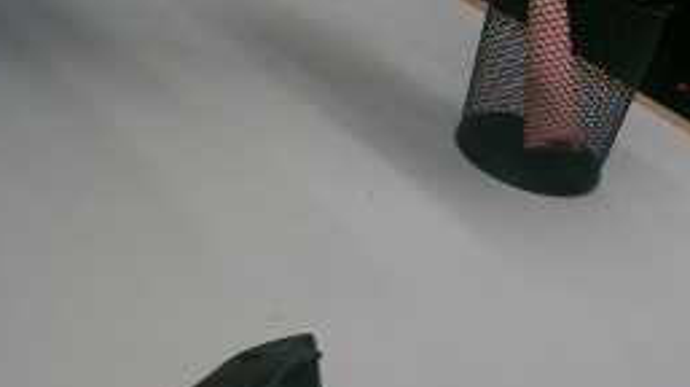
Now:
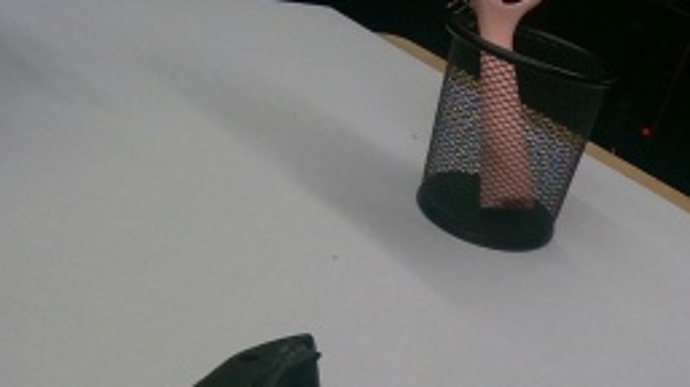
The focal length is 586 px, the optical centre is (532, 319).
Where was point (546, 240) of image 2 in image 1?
[592, 186]
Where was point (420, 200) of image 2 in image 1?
[459, 139]
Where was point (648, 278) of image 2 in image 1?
out of view
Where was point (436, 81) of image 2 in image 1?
[477, 19]
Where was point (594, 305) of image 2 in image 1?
[644, 256]
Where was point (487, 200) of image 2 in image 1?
[531, 139]
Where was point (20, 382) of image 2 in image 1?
[41, 314]
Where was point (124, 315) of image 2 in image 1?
[150, 248]
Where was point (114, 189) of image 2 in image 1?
[138, 116]
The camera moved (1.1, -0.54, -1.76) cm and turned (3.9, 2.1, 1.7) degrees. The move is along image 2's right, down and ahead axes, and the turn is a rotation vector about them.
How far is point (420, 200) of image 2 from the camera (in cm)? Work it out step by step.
In image 1: (459, 139)
Lens distortion: small
With the camera's turn undone = (459, 139) rotated by (-3.9, -2.1, -1.7) degrees = (434, 183)
Disparity in y = 183 − 200 = -17 px
Pixels from centre = 183 − 319 = -136 px
Depth = (focal length × move down − pixels from centre × move ahead) ÷ disparity = (586 × (-0.54) − (-136) × (-1.76)) ÷ (-17) = (-316.44 − 239.36) ÷ (-17) = -555.8 ÷ (-17) = 32.7 cm
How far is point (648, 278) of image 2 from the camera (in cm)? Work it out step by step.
In image 1: out of view, so can't triangulate
Depth ≈ 34.8 cm
